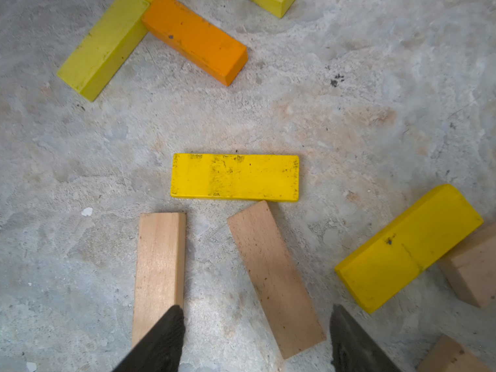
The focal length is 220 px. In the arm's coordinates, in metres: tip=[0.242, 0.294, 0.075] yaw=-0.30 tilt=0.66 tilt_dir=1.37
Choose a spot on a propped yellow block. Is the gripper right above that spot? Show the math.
Propped yellow block: at (91, 65)
Spot straight below the gripper: (260, 288)
Gap right in the picture ~ -0.136 m
Gap up in the picture ~ 0.157 m
Picture right, in the arm's axes = (cos(yaw), sin(yaw)) = (cos(-0.30), sin(-0.30)) = (0.955, -0.296)
Picture up, in the arm's axes = (-sin(yaw), cos(yaw)) = (0.296, 0.955)
Move = gap right * picture right + gap up * picture up = -0.136 * (0.955, -0.296) + 0.157 * (0.296, 0.955) = (-0.083, 0.190) m
New position = tip + move = (0.242, 0.294) + (-0.083, 0.190) = (0.159, 0.484) m
Length of the move = sqrt((-0.083)**2 + 0.190**2) = 0.207 m
Lined up (within 0.02 m)? 0.207 >= 0.02, so no
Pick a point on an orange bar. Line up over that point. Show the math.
Orange bar: at (209, 47)
Spot straight below the gripper: (260, 288)
Gap right in the picture ~ -0.039 m
Gap up in the picture ~ 0.164 m
Picture right, in the arm's axes = (cos(yaw), sin(yaw)) = (cos(-0.30), sin(-0.30)) = (0.955, -0.296)
Picture up, in the arm's axes = (-sin(yaw), cos(yaw)) = (0.296, 0.955)
Move = gap right * picture right + gap up * picture up = -0.039 * (0.955, -0.296) + 0.164 * (0.296, 0.955) = (0.011, 0.168) m
New position = tip + move = (0.242, 0.294) + (0.011, 0.168) = (0.253, 0.462) m
Length of the move = sqrt(0.011**2 + 0.168**2) = 0.168 m
Already lined up (within 0.02 m)? 0.168 >= 0.02, so no
